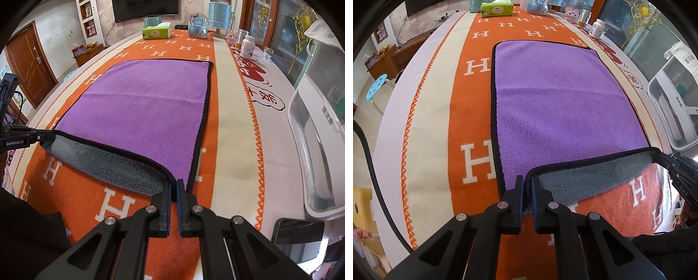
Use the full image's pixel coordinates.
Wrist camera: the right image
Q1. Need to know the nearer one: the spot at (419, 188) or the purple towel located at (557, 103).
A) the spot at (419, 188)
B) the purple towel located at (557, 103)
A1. A) the spot at (419, 188)

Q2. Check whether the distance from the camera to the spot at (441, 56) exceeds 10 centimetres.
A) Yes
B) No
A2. A) Yes

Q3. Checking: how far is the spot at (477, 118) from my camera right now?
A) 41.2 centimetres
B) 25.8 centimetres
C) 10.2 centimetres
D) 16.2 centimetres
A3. D) 16.2 centimetres

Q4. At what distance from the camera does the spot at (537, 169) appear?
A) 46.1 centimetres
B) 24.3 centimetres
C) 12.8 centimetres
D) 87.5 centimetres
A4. C) 12.8 centimetres

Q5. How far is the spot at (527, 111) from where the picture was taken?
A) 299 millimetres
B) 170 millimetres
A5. B) 170 millimetres

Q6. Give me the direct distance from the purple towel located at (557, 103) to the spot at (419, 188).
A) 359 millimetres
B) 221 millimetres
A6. B) 221 millimetres

